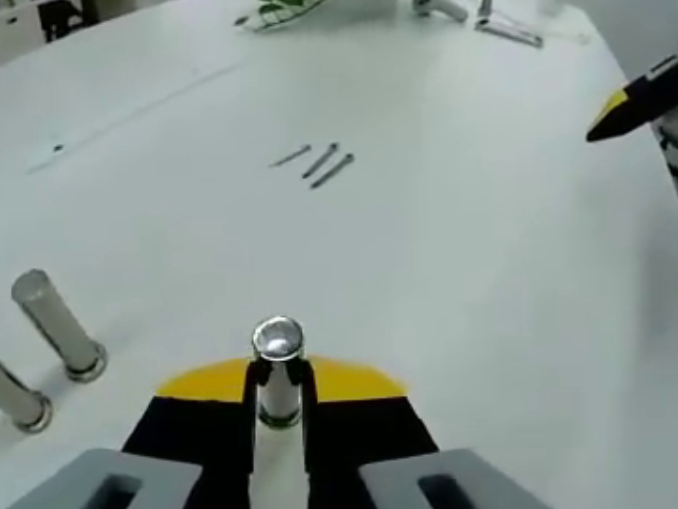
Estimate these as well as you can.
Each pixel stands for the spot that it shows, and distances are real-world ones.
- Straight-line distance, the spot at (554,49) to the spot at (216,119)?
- 69.9 cm.
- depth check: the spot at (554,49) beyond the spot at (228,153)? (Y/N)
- Y.
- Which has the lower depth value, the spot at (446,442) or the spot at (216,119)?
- The spot at (446,442).
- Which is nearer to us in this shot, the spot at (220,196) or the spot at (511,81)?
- The spot at (220,196).
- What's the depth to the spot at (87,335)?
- 16.9 cm.
